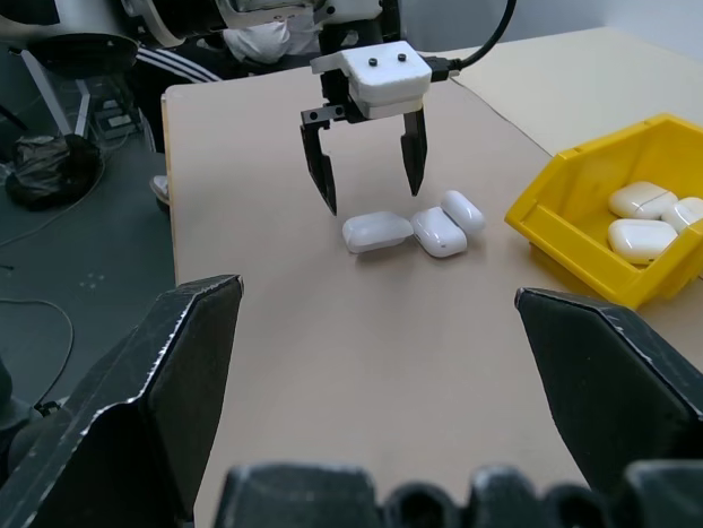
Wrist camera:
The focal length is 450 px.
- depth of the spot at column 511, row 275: 335 millimeters
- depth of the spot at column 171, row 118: 588 millimeters
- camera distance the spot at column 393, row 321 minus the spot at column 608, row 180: -64 millimeters
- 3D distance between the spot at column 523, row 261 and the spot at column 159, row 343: 326 millimeters
